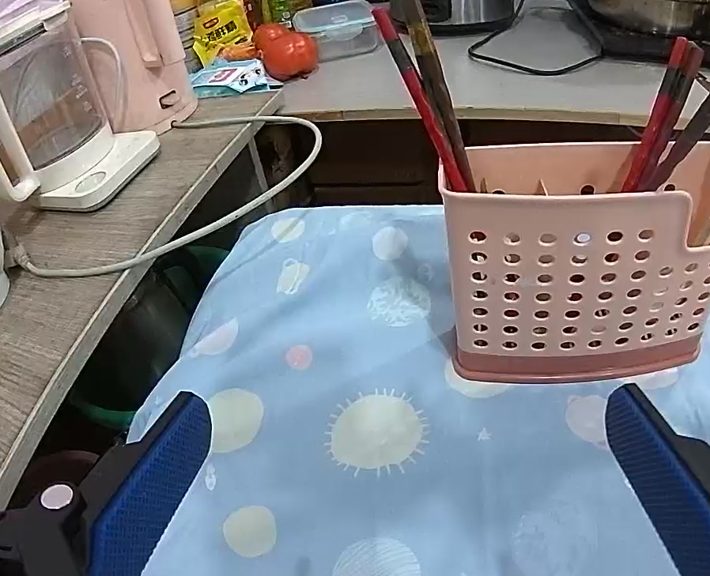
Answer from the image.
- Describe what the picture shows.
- A pink perforated holder with red and dark sticks stands on a light blue cloth with sun and planet patterns, between two blue-padded gripper fingers, with counters holding appliances and tomatoes behind.
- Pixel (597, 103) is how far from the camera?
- 0.54 metres
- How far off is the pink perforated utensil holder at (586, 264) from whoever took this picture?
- 0.25 metres
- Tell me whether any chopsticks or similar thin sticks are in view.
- Yes, there are.
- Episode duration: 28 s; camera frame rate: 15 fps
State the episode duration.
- The episode duration is 28 seconds.
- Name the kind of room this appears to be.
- A kitchen.
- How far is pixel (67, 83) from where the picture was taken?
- 0.43 metres
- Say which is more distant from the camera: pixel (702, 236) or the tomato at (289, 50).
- The tomato at (289, 50)
